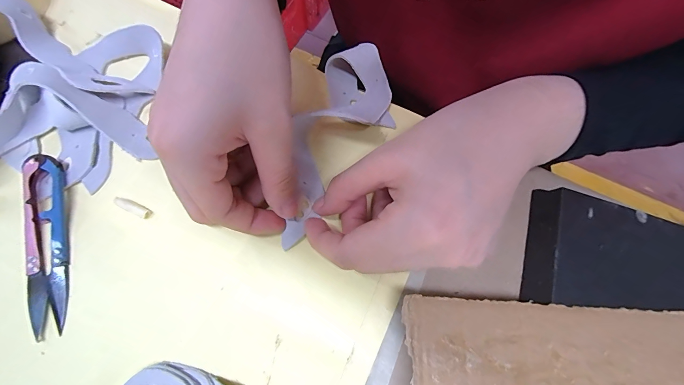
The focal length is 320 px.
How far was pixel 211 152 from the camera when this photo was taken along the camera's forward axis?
0.462 feet

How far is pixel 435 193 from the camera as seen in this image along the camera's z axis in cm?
13.9

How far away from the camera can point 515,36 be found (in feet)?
0.720

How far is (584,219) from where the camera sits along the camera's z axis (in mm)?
180

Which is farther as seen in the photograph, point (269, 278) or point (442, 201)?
point (269, 278)

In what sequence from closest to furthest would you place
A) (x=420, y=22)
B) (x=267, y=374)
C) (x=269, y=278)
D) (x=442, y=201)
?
(x=442, y=201)
(x=267, y=374)
(x=269, y=278)
(x=420, y=22)

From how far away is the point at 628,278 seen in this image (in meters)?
0.168

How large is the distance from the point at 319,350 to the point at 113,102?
205mm

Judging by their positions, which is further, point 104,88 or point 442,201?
point 104,88

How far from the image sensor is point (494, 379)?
5.70 inches

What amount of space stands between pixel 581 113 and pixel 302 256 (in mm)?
171

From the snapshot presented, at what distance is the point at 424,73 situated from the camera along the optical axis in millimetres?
281

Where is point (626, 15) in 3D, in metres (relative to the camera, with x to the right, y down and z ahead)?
(0.155, -0.097, 0.173)

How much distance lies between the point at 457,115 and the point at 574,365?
130 mm

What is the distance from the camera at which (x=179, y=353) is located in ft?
0.561

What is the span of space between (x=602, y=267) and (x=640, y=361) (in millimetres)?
45

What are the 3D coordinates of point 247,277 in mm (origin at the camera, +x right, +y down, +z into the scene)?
(-54, 49, 181)

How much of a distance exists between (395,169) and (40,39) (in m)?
0.266

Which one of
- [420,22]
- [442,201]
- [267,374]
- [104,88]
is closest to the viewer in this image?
[442,201]

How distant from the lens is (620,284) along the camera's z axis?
166 mm

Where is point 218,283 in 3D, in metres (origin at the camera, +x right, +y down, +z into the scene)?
(-0.070, 0.051, 0.178)

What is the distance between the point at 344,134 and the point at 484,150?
0.101 metres

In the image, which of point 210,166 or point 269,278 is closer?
point 210,166
